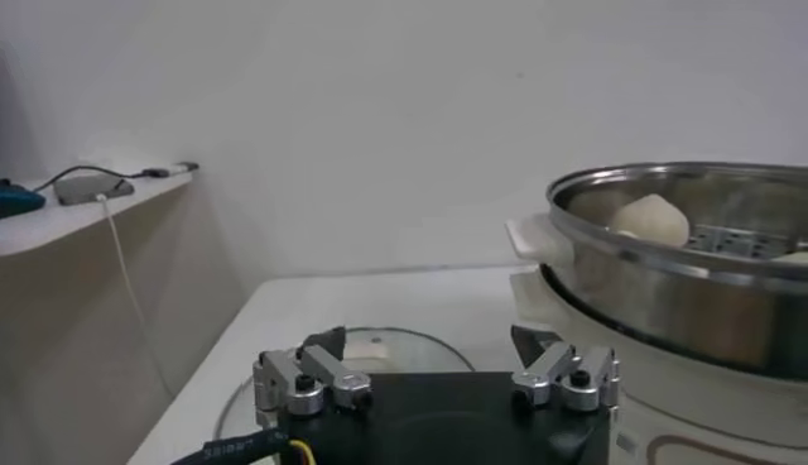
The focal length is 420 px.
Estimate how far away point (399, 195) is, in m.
0.723
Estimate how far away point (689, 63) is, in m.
0.643
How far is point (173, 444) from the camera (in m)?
0.416
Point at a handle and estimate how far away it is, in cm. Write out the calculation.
Location: (539, 243)
Edges: (513, 249), (565, 236)
Size in the image = sqrt((565 - 513)**2 + (249 - 236)**2) = 54 px
Actual size ~ 4.3 cm
Depth = focal length * actual size / size in the image = 420 * 4.3 / 54 = 33.4 cm
